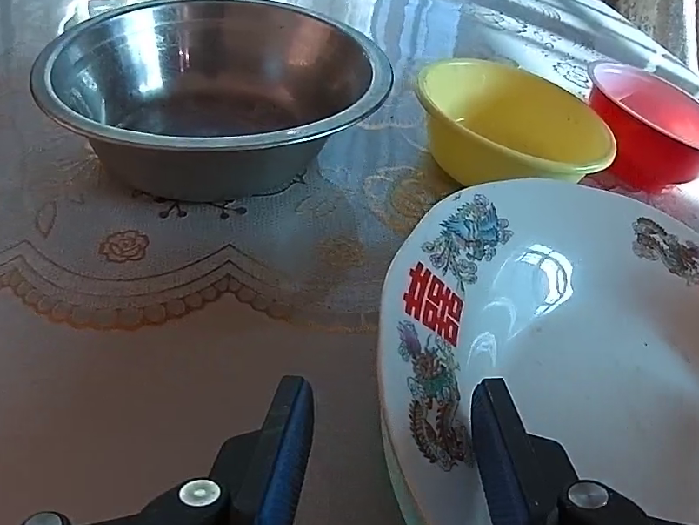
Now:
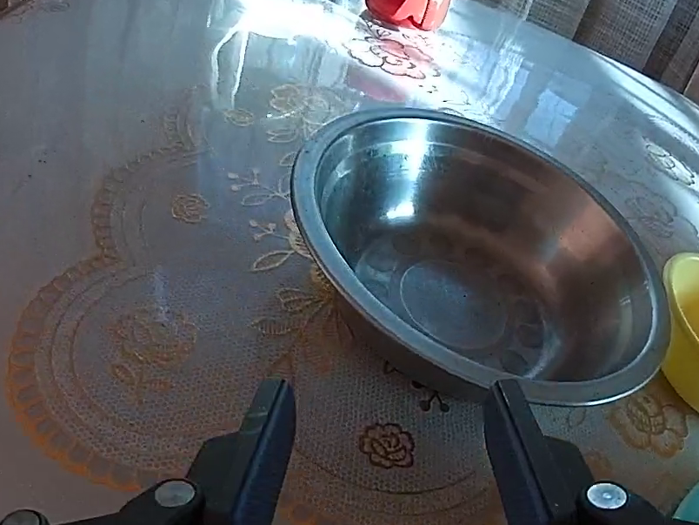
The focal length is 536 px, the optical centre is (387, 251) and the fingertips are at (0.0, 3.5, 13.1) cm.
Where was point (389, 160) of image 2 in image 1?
[127, 48]
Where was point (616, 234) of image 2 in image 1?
[333, 33]
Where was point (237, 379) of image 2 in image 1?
[15, 219]
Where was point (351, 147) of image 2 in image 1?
[88, 45]
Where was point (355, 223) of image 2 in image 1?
[113, 102]
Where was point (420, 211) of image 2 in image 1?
[168, 80]
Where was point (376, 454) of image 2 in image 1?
[113, 254]
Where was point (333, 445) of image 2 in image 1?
[77, 252]
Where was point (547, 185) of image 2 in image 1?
[264, 20]
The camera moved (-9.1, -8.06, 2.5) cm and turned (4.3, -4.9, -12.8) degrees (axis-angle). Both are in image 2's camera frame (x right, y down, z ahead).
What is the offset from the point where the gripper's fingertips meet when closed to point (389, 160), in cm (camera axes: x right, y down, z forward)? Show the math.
Same point in image 1: (127, 48)
Lens distortion: too large to triangulate
Estimated depth ≈ 25.4 cm
Right of the camera = (x − centre x) × depth / focal length = (389 − 387) × 25.4 / 536 = 0.1 cm
Down from the camera = (y − centre y) × depth / focal length = (160 − 251) × 25.4 / 536 = -4.3 cm
Offset = (right, down, depth) − fingertips = (0.1, -4.3, 25.4) − (0.0, 3.5, 13.1) = (0.1, -7.8, 12.3) cm
If I closed now, would that point be between the fingertips? no
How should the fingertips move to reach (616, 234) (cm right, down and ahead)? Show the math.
Same point in image 1: (333, 33)
Lens distortion: too large to triangulate
Estimated depth ≈ 25.5 cm
Right of the camera ≈ 11.7 cm
Down from the camera ≈ -0.9 cm
Offset = (right, down, depth) − fingertips = (11.7, -0.9, 25.5) − (0.0, 3.5, 13.1) = (11.7, -4.4, 12.4) cm
If I closed now, would that point be between the fingertips? no
